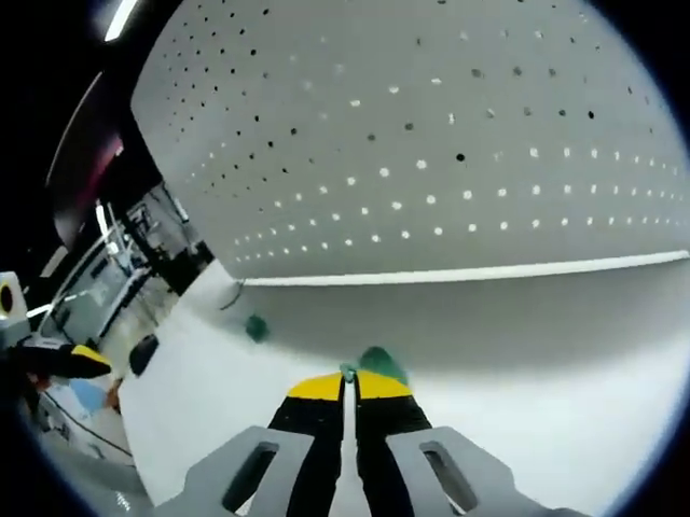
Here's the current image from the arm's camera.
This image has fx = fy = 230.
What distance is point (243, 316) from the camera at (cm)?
About 26.8 cm.

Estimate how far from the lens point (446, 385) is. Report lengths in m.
About 0.118 m.

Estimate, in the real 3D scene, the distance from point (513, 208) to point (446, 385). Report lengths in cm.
About 12.3 cm.

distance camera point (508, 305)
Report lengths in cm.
About 13.8 cm.

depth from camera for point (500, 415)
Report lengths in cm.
About 8.7 cm.

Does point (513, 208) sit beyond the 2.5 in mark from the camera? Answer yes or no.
Yes.

